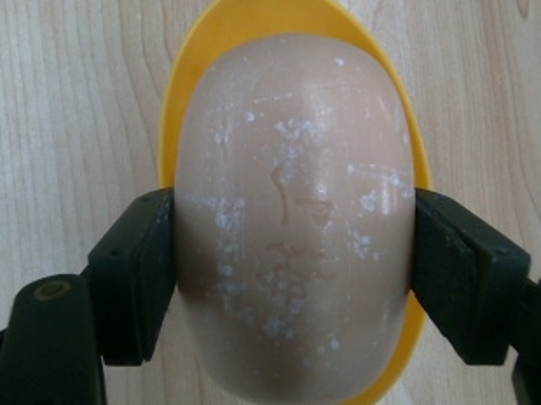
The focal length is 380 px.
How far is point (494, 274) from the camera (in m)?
0.068
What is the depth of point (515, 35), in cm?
17.0
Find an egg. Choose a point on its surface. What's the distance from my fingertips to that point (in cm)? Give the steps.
Where the fingertips would meet: at (289, 224), depth ≈ 11.2 cm
Egg: at (294, 217), depth ≈ 7.4 cm
Ahead = object depth - fingertip depth = 7.4 - 11.2 = -3.8 cm
Right of the fingertips ≈ -0.2 cm
Down from the fingertips ≈ -0.4 cm
Total distance = √(ahead² + right² + down²) = √((-3.8)² + (-0.2)² + (-0.4)²) = 3.8 cm
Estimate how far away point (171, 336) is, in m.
0.162
